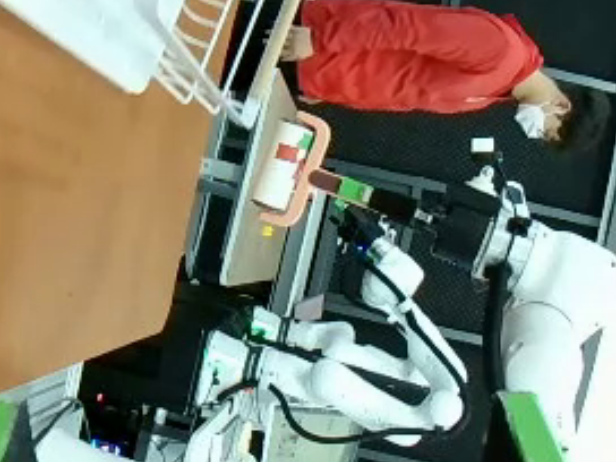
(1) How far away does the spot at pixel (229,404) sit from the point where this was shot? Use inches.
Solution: The depth is 89.3in.
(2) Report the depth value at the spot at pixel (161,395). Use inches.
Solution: Roughly 77.0in from the viewpoint.
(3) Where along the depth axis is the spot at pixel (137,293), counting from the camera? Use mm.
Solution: About 1044mm from the camera.
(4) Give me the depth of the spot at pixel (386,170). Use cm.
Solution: It's 372.1cm away.
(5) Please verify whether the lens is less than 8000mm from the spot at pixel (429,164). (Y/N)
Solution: Y.
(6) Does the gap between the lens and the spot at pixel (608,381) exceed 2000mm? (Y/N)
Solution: Y.
